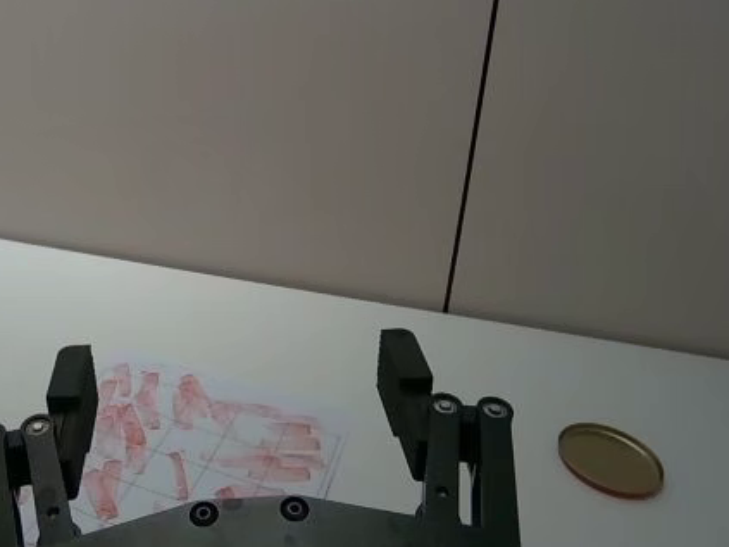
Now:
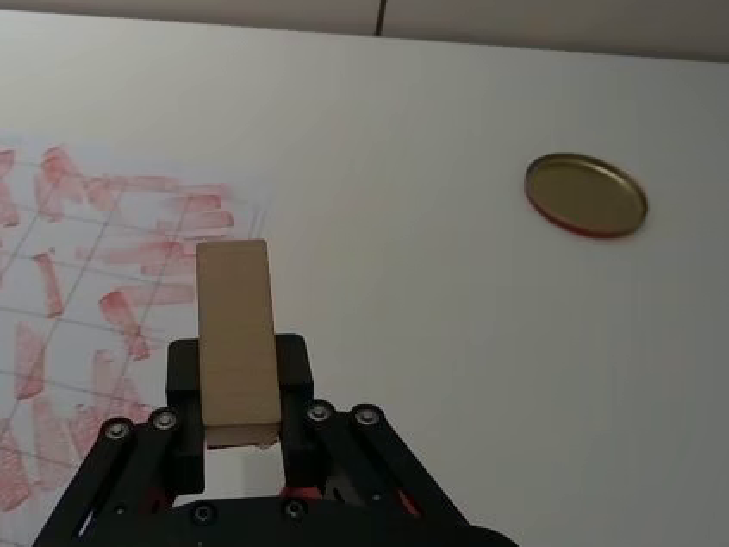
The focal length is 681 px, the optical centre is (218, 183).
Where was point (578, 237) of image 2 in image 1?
[601, 494]
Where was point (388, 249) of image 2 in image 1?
hidden
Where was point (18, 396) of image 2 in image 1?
out of view
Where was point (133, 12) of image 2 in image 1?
[253, 277]
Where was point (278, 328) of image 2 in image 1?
hidden
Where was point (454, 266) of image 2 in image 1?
hidden
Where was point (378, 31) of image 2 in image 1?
[445, 309]
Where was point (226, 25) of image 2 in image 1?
[324, 292]
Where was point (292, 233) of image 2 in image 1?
[365, 461]
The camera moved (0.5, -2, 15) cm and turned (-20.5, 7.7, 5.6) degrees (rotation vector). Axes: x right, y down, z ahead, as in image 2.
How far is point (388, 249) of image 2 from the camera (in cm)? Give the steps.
Same point in image 1: hidden, so can't triangulate
Depth by eye ≈ 35.5 cm
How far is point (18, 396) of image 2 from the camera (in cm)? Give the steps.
Same point in image 1: out of view, so can't triangulate
Depth by eye ≈ 29.4 cm
